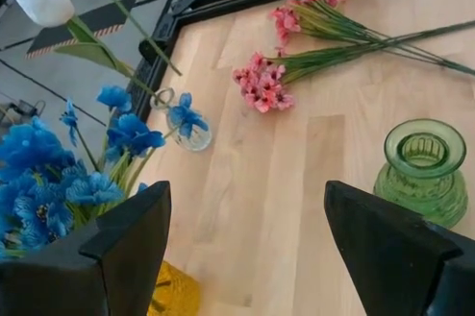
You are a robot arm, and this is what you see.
Q: Suppose a pointer is wrongly resting on the green vase at x=416, y=144 instead of the blue flower at x=184, y=117. To fix it, should it slide right or left in the picture? Return JSON.
A: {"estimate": "left"}
Q: A scanner reads this picture one horizontal line at a time, beginning with the bottom line. Which of the green vase at x=416, y=144 or the yellow vase at x=175, y=302 does it reach first? Return JSON.
A: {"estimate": "the yellow vase"}
Q: To push the blue flower at x=184, y=117 closer to the green vase at x=416, y=144, which way in the camera image should the gripper shove it, left or right? Return JSON.
A: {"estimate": "right"}
